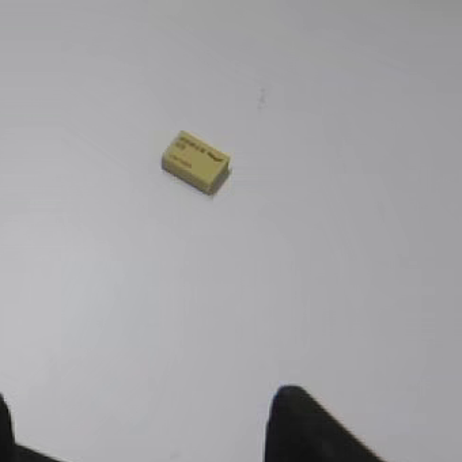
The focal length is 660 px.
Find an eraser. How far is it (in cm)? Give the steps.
Position in the image: (192, 159)
Endpoints: (169, 147), (224, 179)
Apparent span = √((224 - 169)² + (179 - 147)²) = 64 px
Real span ≈ 3.5 cm
Depth = focal length · real span / apparent span = 660 · 3.5 / 64 = 36.1 cm
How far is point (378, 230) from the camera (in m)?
0.359
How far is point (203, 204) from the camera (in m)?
0.362
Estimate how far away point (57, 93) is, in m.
0.387
